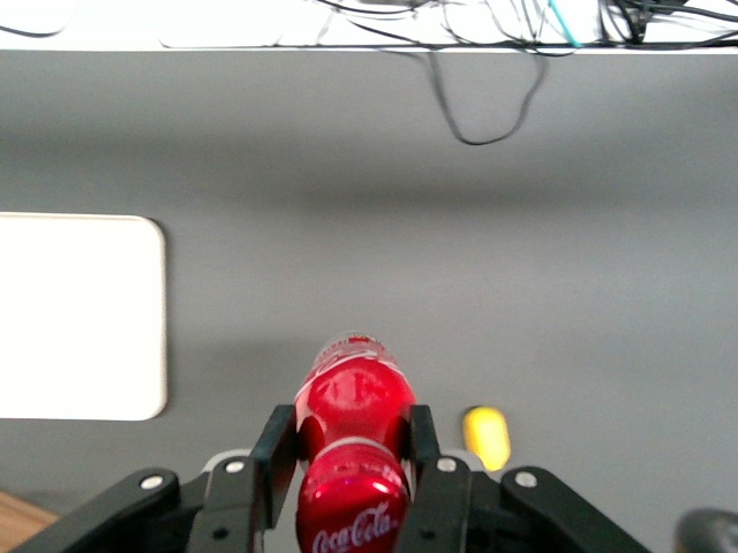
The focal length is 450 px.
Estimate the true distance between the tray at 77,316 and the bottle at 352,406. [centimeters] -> 56.9
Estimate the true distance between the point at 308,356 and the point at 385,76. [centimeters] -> 37.4
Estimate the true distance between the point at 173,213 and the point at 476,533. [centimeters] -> 56.5
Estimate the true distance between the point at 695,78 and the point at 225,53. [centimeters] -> 60.8
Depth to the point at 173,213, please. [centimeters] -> 56.4
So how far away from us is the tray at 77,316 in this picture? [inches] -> 22.4
